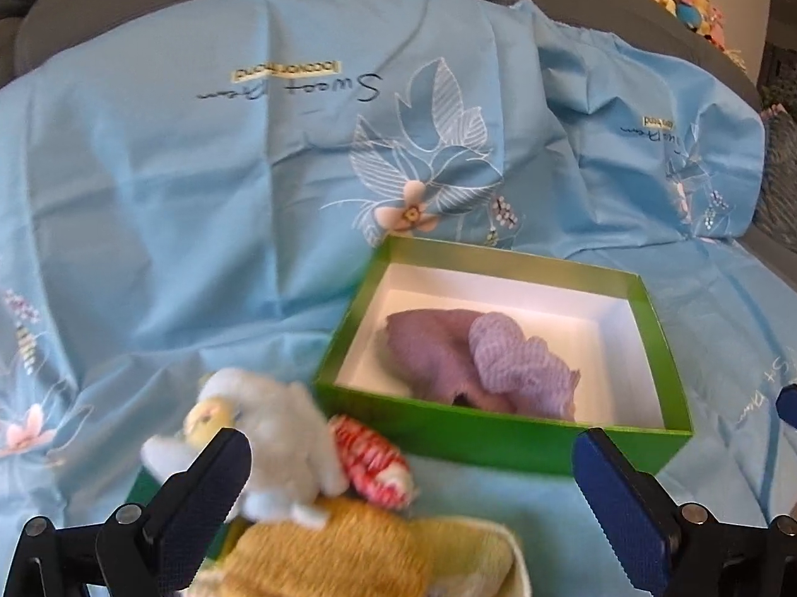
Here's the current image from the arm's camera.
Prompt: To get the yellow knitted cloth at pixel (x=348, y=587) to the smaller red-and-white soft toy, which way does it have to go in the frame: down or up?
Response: Up

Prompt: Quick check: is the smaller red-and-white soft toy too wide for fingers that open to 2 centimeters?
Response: Yes

